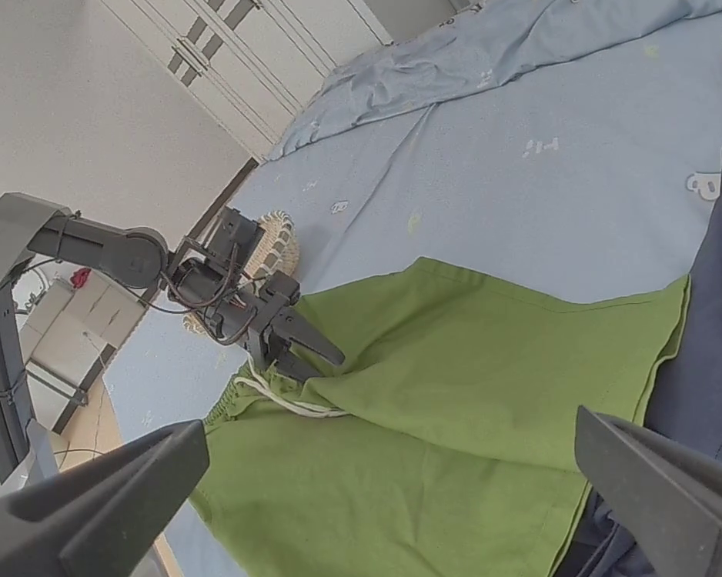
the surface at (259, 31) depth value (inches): 60.0
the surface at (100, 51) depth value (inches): 103.3
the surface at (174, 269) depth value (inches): 16.1
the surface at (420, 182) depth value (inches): 23.8
